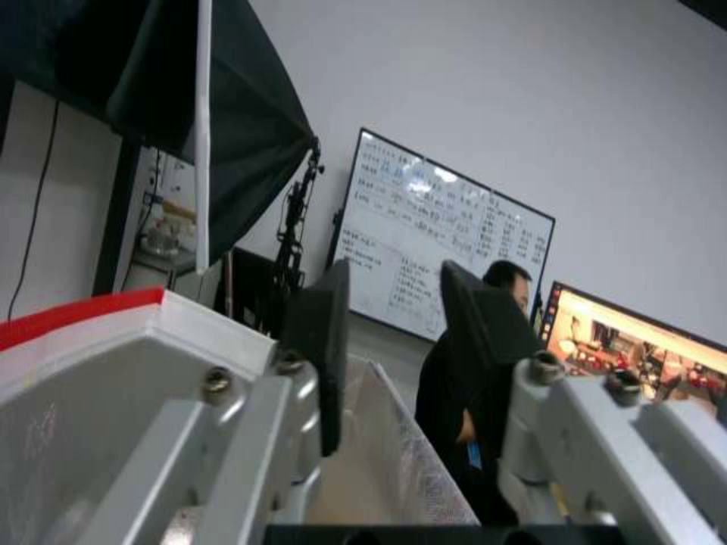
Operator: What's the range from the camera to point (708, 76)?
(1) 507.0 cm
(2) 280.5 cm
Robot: 2
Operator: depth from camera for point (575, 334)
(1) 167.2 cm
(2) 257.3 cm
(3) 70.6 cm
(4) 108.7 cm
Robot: 4
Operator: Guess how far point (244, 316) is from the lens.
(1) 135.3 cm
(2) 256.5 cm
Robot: 2
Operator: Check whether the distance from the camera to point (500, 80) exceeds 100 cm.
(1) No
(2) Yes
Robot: 2
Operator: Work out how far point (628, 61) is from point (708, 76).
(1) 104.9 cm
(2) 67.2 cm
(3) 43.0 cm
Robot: 2
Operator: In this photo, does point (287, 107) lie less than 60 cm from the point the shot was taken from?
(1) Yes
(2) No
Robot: 2
